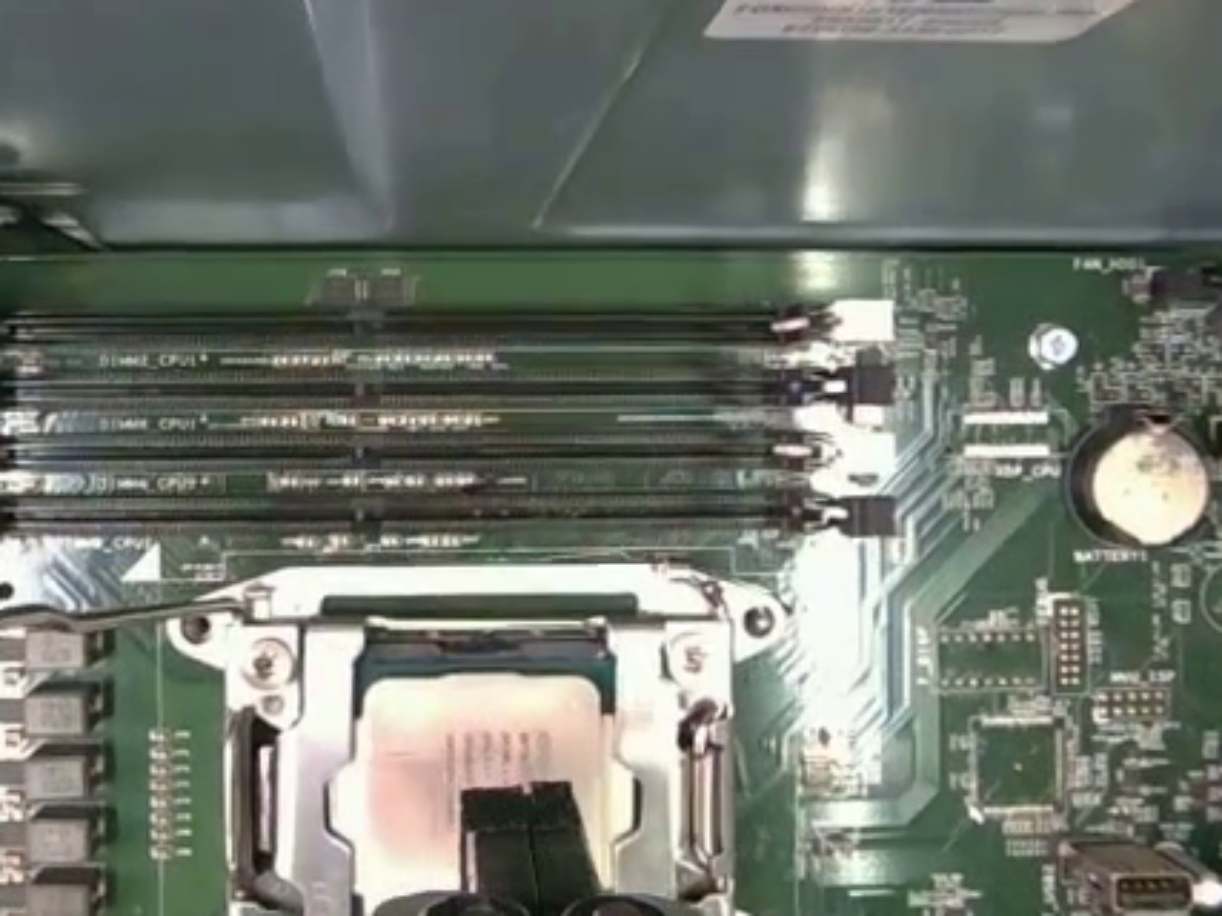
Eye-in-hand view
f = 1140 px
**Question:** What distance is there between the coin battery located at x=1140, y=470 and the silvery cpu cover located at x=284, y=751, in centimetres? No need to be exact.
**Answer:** 15

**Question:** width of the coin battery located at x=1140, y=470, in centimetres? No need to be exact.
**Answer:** 2

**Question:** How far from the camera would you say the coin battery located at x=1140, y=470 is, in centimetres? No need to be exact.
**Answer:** 19

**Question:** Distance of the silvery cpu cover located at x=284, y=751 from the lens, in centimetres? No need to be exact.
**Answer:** 18

